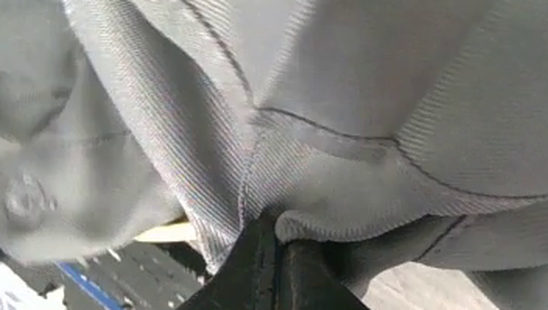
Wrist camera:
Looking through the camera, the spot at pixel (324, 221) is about 13.7 cm away.
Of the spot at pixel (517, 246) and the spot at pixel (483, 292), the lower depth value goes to the spot at pixel (517, 246).
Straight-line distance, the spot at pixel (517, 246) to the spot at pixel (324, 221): 4.3 cm.
